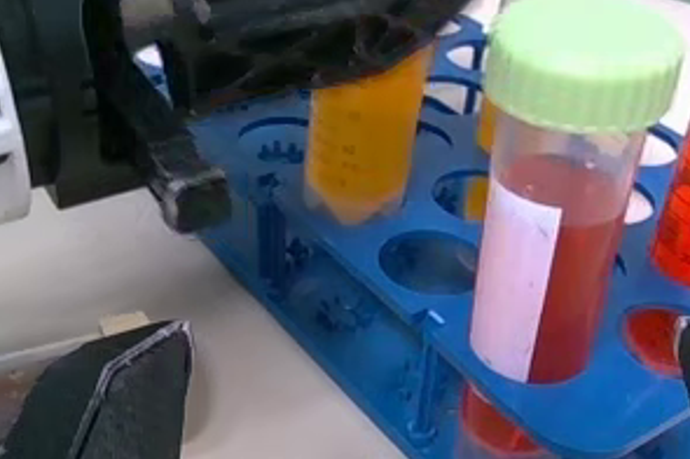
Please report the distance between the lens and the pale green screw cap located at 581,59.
about 15.1 cm
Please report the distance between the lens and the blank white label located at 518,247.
about 17.4 cm
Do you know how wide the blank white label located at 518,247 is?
about 1.4 cm
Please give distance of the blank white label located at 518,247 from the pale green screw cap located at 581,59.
about 3.7 cm
